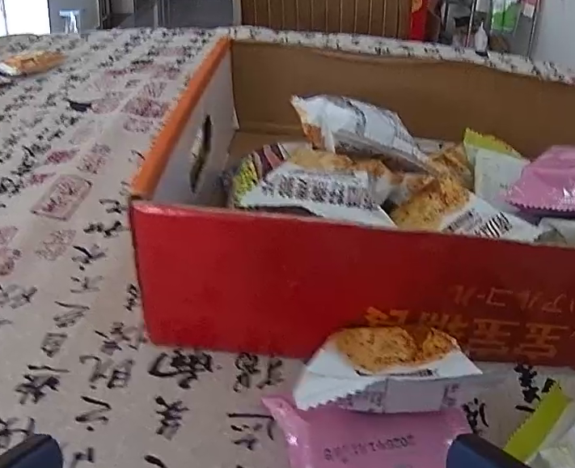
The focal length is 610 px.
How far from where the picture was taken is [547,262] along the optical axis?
203 mm

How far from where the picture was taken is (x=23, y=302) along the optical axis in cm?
26.1

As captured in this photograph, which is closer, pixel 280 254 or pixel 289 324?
pixel 280 254

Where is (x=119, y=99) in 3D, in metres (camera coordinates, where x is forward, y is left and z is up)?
(0.479, 0.137, 0.113)

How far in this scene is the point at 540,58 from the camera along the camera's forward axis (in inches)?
75.31

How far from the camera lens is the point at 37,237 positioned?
1.001 feet

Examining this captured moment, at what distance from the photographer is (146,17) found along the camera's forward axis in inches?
146.33

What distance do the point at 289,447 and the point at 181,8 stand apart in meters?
4.190

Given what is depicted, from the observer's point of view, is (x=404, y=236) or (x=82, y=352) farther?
(x=82, y=352)

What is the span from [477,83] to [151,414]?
0.306 metres

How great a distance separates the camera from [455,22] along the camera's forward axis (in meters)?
2.155

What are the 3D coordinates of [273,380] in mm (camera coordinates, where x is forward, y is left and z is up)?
(231, 5, -57)

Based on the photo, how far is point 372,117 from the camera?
29.6cm

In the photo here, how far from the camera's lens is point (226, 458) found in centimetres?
19.9

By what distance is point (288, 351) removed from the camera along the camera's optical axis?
9.42 inches

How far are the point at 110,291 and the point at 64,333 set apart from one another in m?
0.034

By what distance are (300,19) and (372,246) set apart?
3.462 feet

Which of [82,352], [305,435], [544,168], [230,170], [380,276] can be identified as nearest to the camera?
[305,435]

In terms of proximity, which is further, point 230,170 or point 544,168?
point 230,170

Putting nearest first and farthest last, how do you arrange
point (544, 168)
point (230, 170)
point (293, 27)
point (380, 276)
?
point (380, 276)
point (544, 168)
point (230, 170)
point (293, 27)

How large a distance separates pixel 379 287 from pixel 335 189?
0.051 metres

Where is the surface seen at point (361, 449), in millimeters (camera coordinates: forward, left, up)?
(183, -24, -68)
